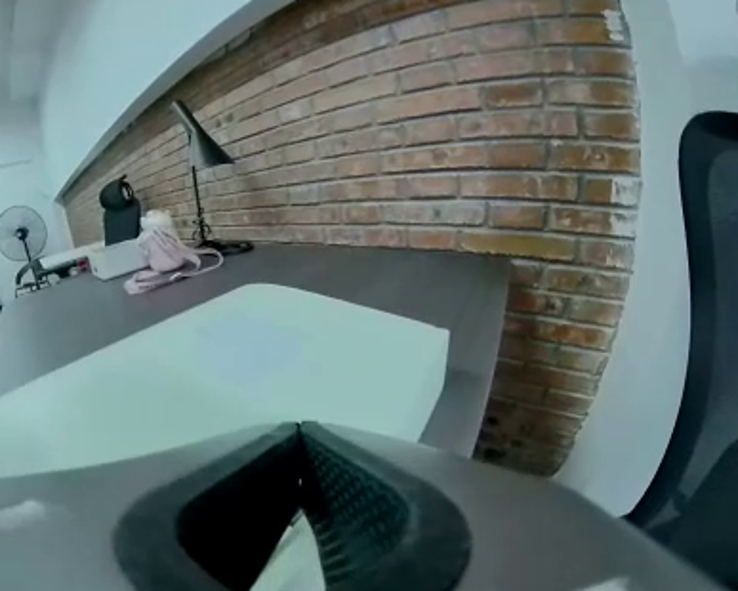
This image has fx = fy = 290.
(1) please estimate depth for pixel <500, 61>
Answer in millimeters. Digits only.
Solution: 470
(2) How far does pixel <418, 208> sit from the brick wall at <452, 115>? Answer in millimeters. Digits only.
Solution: 219
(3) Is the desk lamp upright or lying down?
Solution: The desk lamp is standing upright.
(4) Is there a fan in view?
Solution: Yes, at the far left.
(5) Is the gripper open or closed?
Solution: The gripper looks closed, with its finger tips meeting.
